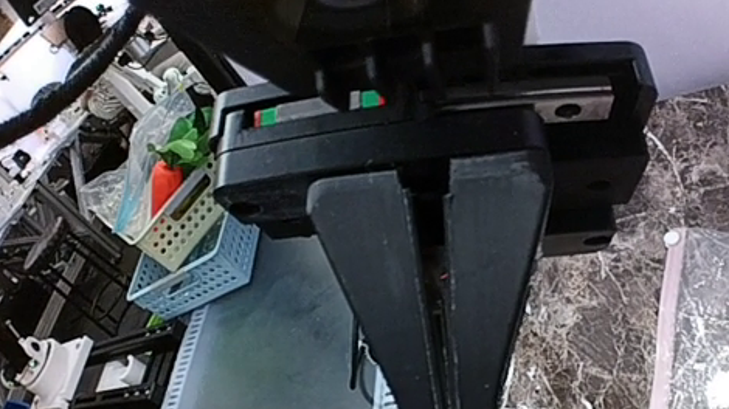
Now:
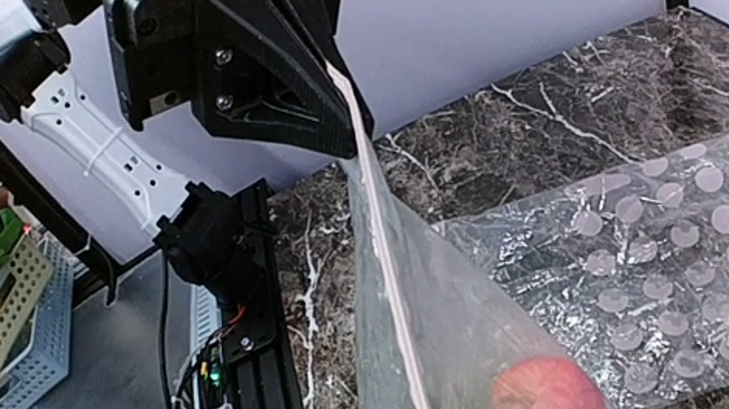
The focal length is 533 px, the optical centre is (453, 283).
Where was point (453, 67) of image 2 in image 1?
[714, 51]
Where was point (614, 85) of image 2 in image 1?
out of view
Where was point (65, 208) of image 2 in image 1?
hidden
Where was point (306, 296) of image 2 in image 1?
hidden
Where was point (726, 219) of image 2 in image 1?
out of view
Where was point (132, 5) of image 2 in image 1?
moved
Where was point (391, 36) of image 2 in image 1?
[655, 5]
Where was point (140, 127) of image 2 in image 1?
moved
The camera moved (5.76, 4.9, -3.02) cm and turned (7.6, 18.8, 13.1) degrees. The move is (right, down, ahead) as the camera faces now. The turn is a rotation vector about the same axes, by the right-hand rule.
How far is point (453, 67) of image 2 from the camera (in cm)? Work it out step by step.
Same point in image 1: (714, 51)
Lens distortion: too large to triangulate
Depth ≈ 70.1 cm
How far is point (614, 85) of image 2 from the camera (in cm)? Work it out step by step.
Same point in image 1: out of view, so can't triangulate
Depth ≈ 62.4 cm
